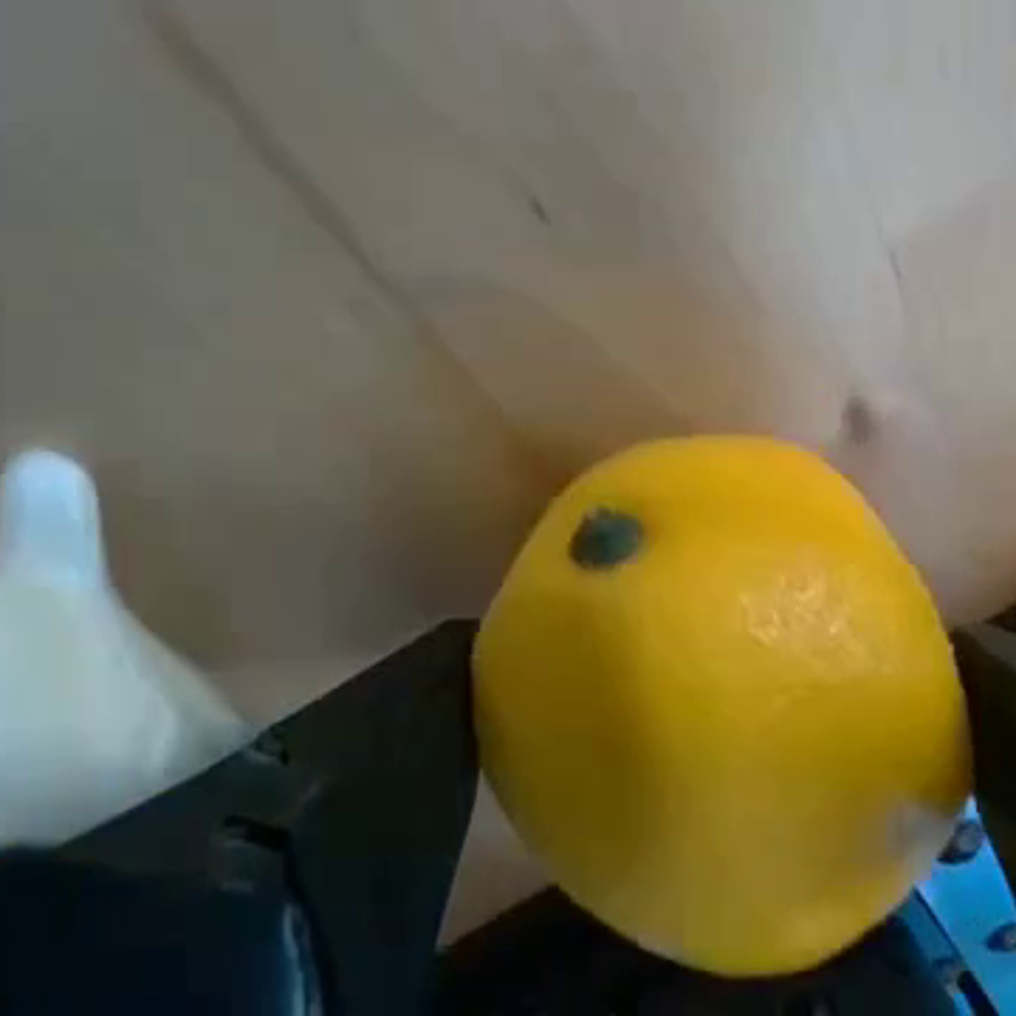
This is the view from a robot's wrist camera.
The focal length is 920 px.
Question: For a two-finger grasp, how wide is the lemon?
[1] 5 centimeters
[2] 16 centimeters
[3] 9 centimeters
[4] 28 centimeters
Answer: 1

